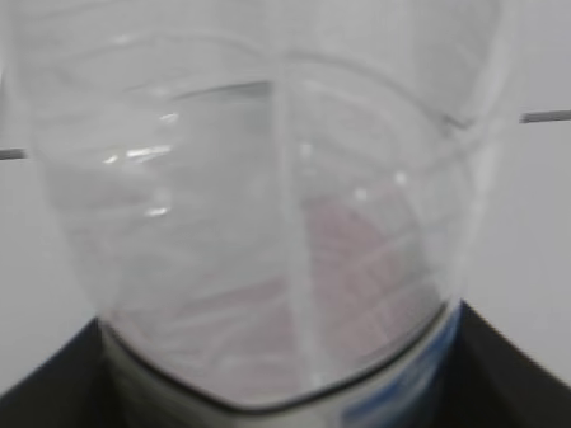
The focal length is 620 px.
Query: Work out how far the point at [550, 206] is from the camera's viewpoint. Answer in a sentence.
Result: From the viewpoint of this photo, the point at [550, 206] is 36.5 cm away.
Query: Compute the depth difference, the point at [570, 158] minus the point at [509, 426]. Answer in a sentence.
Result: The depth of the point at [570, 158] exceeds that of the point at [509, 426] by 30.3 cm.
Query: Is the point at [42, 309] more in the foreground than the point at [570, 390]? (yes/no)
Result: no
Query: How far is the point at [89, 398] from me, looking through this camera? Answer in a sentence.
Result: In camera coordinates, the point at [89, 398] has a depth of 7.9 cm.
Query: I want to know how far the point at [509, 426] is from the point at [42, 309]. Answer in a sentence.
Result: As the crow flies, the point at [509, 426] to the point at [42, 309] is 37.3 cm.
Query: More than 20 cm between the camera and the point at [467, 365]? (yes/no)
Result: no
Query: Not the pixel distance, the real one: how far is the point at [89, 398] from the point at [570, 390]? Answer in a sentence.
Result: The distance of the point at [89, 398] from the point at [570, 390] is about 6.0 cm.
Query: Quick check: how far is the point at [467, 365] from the point at [570, 158]? Answer in a sentence.
Result: The direct distance between the point at [467, 365] and the point at [570, 158] works out to 32.8 cm.
